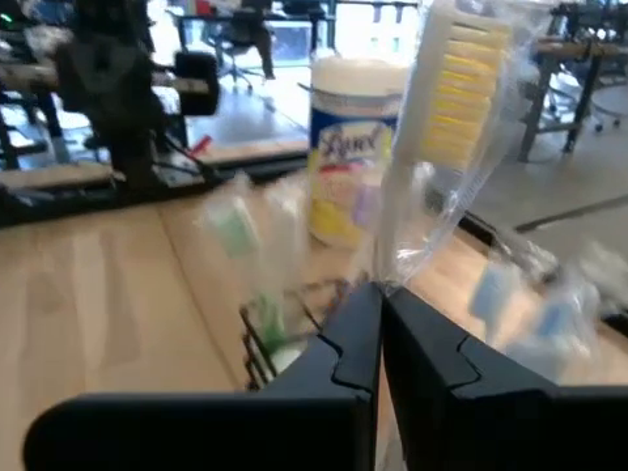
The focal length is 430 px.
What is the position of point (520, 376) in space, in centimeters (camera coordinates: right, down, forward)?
(3.0, 2.0, 5.9)

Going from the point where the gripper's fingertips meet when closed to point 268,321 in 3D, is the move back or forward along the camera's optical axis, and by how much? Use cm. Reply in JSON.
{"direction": "forward", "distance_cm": 12.3}

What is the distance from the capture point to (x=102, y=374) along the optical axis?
346 millimetres

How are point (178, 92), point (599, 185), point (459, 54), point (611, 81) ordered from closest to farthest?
1. point (459, 54)
2. point (178, 92)
3. point (599, 185)
4. point (611, 81)

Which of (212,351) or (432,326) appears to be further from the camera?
(212,351)

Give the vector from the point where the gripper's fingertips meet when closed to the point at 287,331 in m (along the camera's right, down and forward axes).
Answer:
(-0.033, 0.035, 0.126)

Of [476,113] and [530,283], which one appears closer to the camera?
[476,113]

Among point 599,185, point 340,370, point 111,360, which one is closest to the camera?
point 340,370

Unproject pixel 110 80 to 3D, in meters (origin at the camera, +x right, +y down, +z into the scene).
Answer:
(-0.168, -0.129, 0.364)

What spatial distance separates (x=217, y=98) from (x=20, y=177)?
374 millimetres

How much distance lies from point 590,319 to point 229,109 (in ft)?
11.591

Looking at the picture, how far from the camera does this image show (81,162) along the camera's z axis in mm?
679

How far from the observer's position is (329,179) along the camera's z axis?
468mm

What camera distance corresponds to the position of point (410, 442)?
0.263 feet

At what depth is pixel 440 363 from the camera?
0.212ft

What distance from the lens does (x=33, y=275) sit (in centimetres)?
45.2

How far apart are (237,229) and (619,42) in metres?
3.947

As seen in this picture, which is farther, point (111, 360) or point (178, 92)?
point (178, 92)

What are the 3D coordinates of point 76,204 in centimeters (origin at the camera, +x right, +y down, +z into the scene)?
(-29.5, -3.9, 55.3)

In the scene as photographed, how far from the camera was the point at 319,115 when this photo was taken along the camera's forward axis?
0.440 metres

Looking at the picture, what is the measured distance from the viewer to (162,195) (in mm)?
593

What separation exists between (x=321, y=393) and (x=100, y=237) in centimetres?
52.1

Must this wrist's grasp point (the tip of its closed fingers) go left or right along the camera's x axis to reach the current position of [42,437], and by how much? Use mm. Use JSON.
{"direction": "left", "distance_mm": 41}

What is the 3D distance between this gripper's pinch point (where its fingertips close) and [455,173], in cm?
3.7

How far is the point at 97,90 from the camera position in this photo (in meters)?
0.364

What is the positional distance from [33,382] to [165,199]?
304mm

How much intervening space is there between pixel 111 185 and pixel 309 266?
301 millimetres
